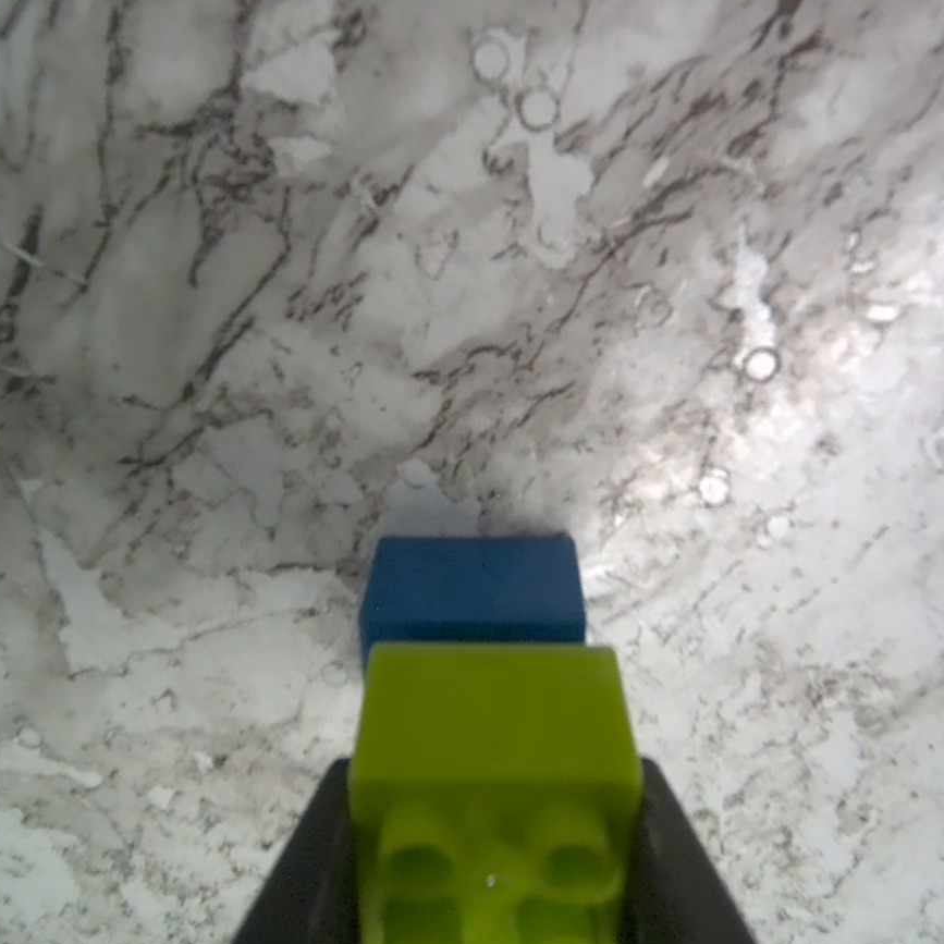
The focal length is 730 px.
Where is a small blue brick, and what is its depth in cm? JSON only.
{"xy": [452, 590], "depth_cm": 10.2}
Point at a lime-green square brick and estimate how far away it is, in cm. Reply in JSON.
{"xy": [495, 776], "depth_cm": 7.4}
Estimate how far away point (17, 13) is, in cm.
8.6
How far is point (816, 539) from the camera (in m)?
0.114
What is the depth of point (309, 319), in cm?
10.0
